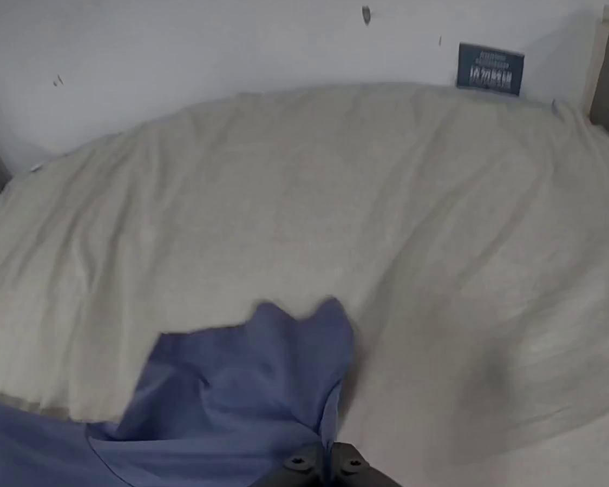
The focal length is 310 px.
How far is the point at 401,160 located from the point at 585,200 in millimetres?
245

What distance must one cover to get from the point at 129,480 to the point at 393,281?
0.842ft

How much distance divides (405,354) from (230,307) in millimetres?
147

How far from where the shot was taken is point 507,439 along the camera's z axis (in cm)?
13.9

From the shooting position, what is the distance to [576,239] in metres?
0.235

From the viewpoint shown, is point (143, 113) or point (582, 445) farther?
point (143, 113)

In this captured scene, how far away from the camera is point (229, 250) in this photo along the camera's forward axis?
0.304 metres

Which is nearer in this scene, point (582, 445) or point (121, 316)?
point (582, 445)

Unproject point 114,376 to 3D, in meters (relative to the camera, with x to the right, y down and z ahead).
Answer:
(-0.167, 0.105, 0.215)

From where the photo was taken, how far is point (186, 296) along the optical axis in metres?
0.269

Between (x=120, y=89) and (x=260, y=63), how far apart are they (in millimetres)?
453

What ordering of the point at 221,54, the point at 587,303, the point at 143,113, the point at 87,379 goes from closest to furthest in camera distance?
the point at 587,303
the point at 87,379
the point at 221,54
the point at 143,113

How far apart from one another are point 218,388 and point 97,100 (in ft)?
3.508

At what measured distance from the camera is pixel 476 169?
0.348 metres

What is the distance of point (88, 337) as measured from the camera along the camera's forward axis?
25.2cm

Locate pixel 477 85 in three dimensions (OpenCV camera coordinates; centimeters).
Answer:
(42.9, -43.7, 66.4)

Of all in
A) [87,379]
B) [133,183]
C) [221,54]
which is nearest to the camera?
[87,379]

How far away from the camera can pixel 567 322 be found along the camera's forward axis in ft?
0.596

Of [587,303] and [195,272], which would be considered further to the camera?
[195,272]

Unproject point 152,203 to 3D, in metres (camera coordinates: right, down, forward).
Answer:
(-0.213, -0.064, 0.404)

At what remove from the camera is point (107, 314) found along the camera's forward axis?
268 millimetres

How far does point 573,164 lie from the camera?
0.336 metres

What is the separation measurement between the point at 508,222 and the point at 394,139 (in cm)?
21.5
